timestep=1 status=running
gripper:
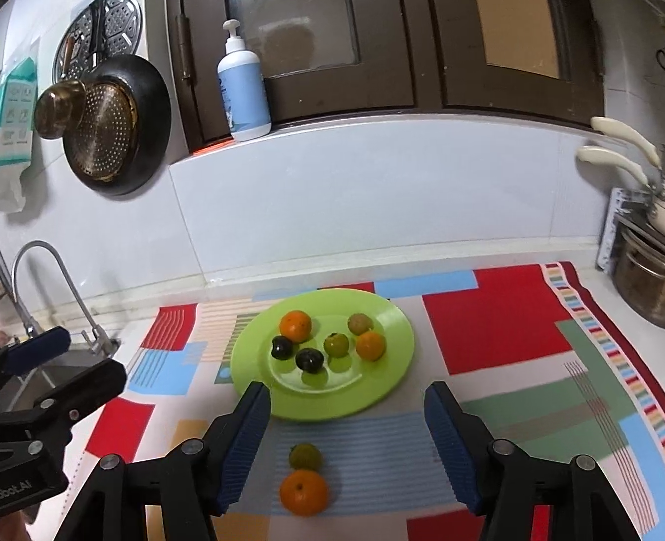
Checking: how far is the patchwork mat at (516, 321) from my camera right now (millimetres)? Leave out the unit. 347
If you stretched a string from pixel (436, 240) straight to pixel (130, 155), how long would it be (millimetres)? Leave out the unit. 467
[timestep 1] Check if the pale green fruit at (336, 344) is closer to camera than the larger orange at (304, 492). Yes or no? no
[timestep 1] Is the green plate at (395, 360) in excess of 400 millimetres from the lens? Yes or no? no
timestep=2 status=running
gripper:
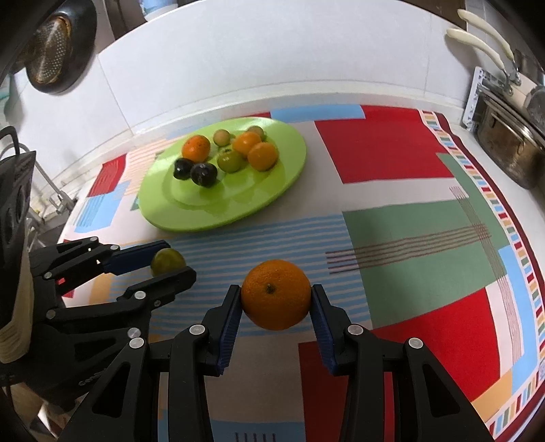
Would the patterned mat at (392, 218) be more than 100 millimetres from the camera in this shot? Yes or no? yes
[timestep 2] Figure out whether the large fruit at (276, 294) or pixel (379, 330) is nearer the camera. large fruit at (276, 294)
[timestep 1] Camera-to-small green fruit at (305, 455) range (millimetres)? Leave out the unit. 220
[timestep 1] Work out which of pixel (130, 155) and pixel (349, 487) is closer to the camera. pixel (349, 487)
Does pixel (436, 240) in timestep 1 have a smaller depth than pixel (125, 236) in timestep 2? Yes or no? no
